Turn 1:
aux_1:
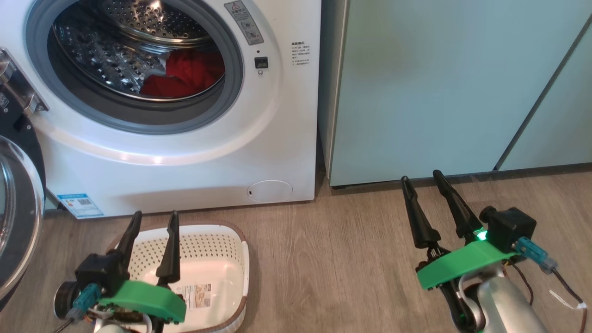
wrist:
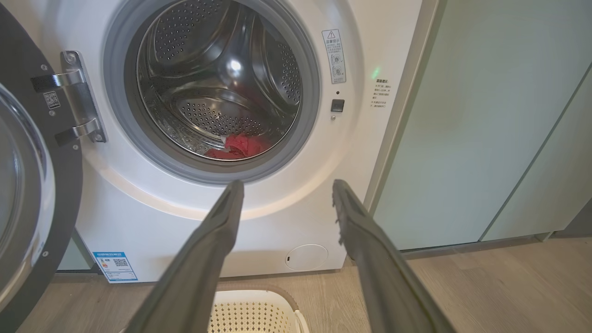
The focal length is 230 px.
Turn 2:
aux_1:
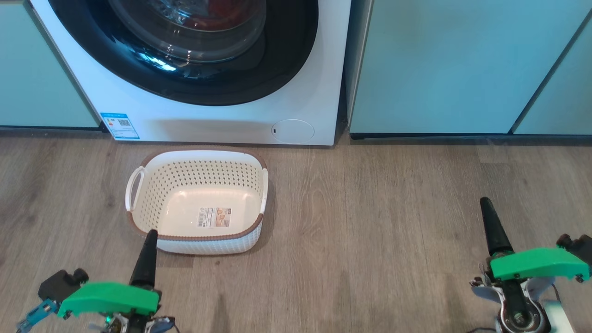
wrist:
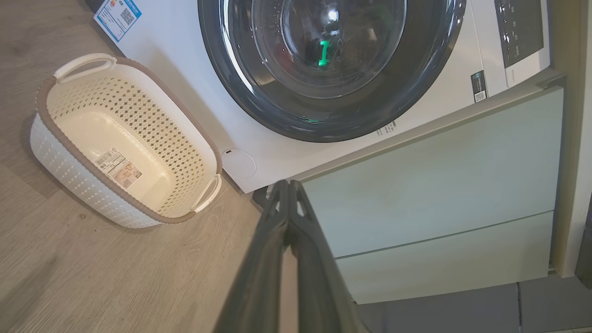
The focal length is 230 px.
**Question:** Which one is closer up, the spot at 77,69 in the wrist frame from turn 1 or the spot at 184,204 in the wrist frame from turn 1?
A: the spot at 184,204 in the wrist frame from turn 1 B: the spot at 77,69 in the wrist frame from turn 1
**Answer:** B: the spot at 77,69 in the wrist frame from turn 1

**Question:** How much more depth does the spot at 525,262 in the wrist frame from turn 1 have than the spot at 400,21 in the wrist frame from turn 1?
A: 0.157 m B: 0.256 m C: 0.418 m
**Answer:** C: 0.418 m

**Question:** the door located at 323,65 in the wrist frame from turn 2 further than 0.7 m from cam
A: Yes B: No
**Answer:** B: No

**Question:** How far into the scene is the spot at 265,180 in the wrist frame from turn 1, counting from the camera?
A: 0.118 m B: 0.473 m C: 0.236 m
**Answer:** B: 0.473 m

